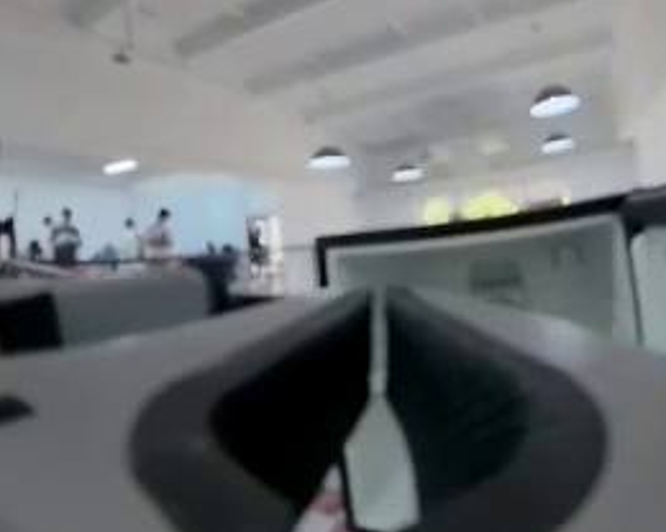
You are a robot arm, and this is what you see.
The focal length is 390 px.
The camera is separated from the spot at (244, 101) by 4.87 m.
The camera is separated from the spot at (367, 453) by 0.60 m.
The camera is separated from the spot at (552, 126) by 4.55 m.
